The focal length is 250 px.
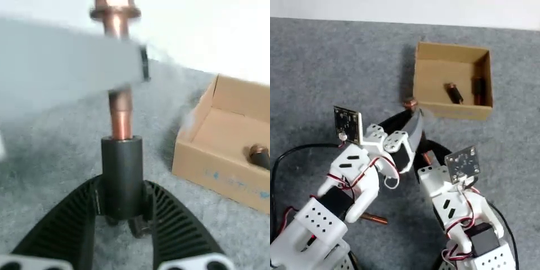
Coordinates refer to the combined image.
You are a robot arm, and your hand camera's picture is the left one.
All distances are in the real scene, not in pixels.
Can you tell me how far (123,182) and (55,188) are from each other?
7.07 inches

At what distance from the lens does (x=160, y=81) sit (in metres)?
0.431

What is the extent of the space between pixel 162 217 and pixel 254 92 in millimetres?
287

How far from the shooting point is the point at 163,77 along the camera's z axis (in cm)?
44.0

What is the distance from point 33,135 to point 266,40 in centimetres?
36.6

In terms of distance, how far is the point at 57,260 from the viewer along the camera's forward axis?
0.229 feet

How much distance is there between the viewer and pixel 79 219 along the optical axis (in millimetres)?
89

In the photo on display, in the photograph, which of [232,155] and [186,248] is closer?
[186,248]

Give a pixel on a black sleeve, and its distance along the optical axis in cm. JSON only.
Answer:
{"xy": [122, 168], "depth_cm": 10.6}

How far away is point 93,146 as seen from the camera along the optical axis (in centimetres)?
31.3

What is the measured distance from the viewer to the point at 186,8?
0.412m

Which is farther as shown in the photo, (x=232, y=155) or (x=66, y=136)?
(x=66, y=136)

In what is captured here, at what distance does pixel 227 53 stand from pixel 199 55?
0.047 meters

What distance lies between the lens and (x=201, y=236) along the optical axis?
0.083 m

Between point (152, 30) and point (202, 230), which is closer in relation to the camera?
point (202, 230)

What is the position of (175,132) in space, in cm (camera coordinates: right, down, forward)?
(5.3, -0.3, 33.1)

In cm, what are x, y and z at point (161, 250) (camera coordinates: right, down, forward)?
(0.8, 3.6, 7.9)

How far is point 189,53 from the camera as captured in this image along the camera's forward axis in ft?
1.491
